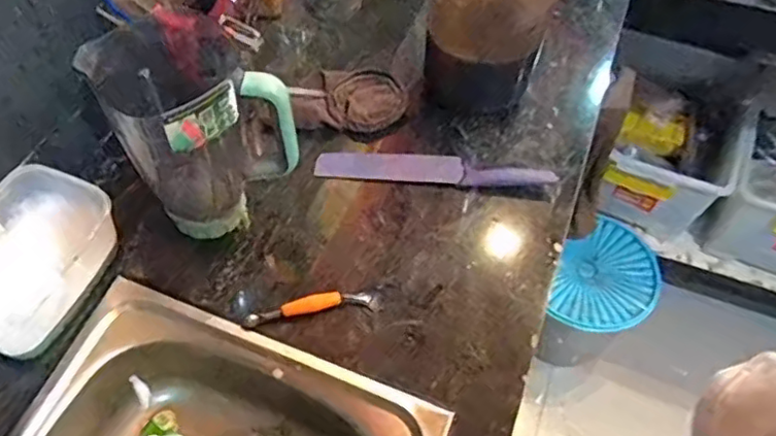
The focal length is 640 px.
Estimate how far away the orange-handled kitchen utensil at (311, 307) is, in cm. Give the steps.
Edges: (243, 319), (380, 298)
True size ≈ 15.3 cm
Size in pixels = √((380 − 243)² + (319 − 298)²) = 139 px
Distance = focal length × true size / size in pixels = 640 × 15.3 / 139 = 70.4 cm
